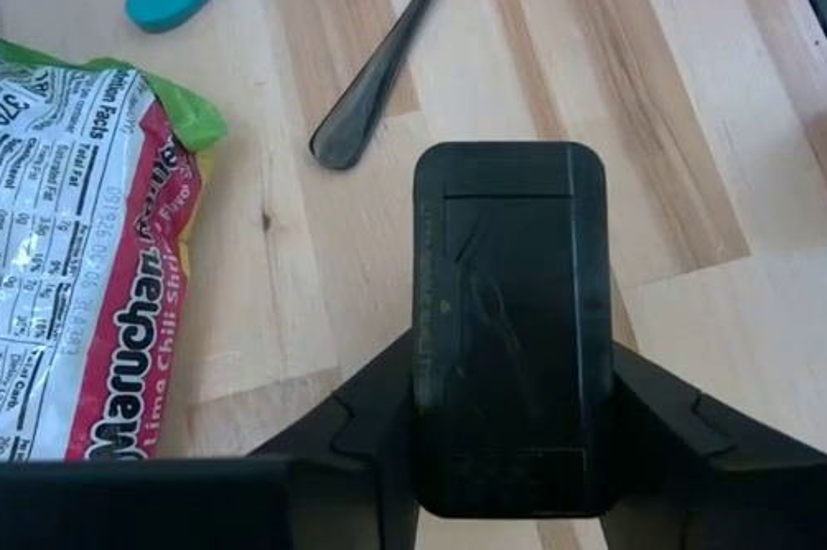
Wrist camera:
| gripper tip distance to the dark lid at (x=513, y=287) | 3.3cm |
